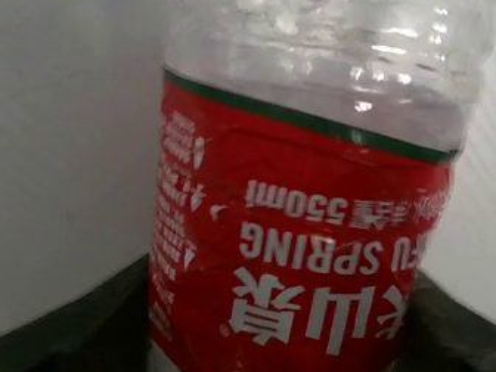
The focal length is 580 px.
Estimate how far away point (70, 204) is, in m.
0.154
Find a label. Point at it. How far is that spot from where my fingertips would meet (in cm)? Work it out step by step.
Where the fingertips would meet: at (275, 268), depth: about 14.9 cm
Label: at (295, 216), depth: about 9.5 cm
Forward = object depth - fingertip depth = 9.5 - 14.9 = -5.4 cm
Right of the fingertips: about 0.5 cm
Down from the fingertips: about -1.5 cm
Distance = sqrt(forward^2 + right^2 + down^2) = sqrt((-5.4)^2 + 0.5^2 + (-1.5)^2) = 5.6 cm
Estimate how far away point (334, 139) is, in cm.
9.2
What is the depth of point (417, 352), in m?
0.102
